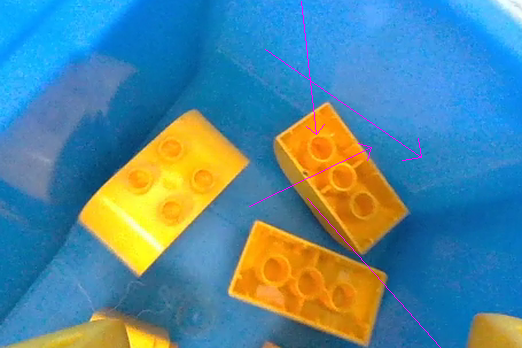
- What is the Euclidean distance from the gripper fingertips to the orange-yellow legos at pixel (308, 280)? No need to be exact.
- 4 in
